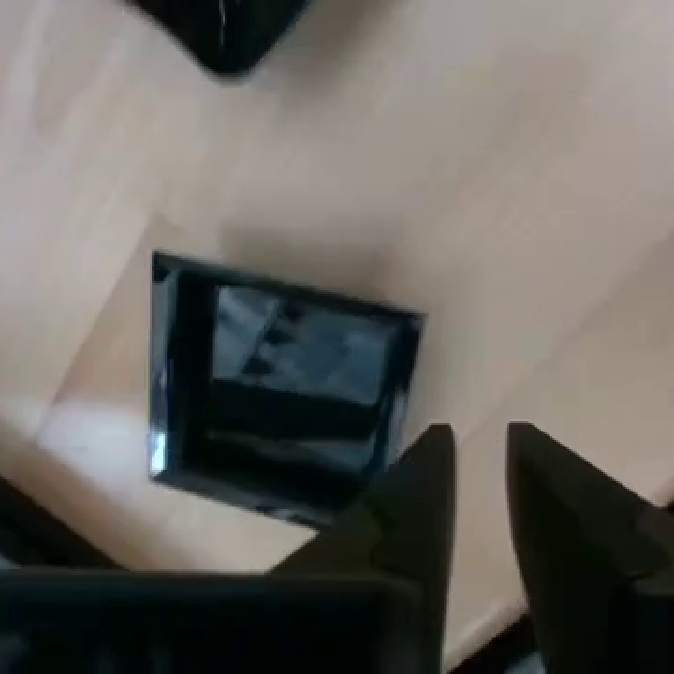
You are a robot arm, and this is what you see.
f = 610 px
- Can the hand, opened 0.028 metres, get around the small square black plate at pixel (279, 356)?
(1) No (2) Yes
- (1)
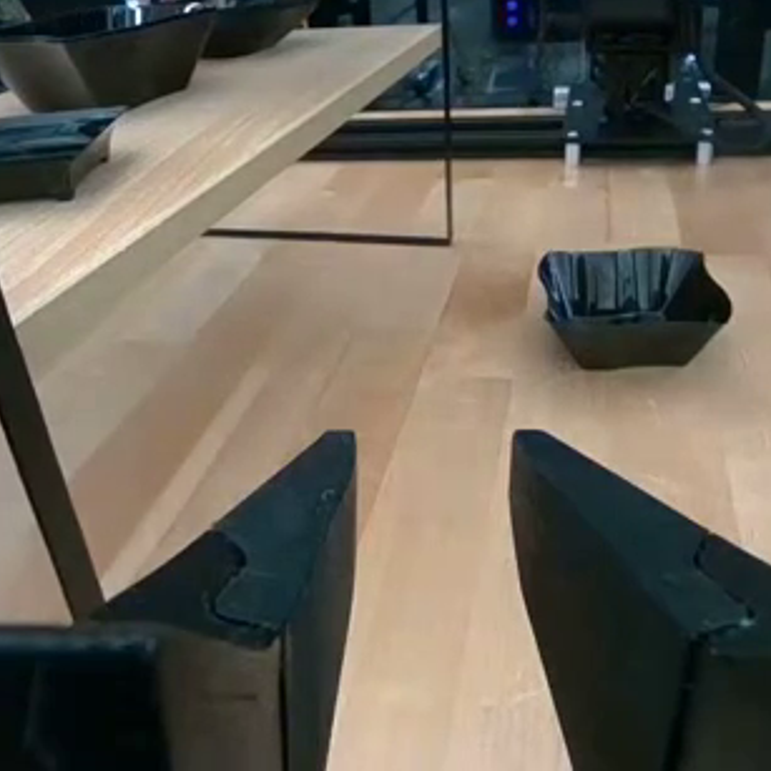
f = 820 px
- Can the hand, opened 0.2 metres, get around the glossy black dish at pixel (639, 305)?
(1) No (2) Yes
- (2)
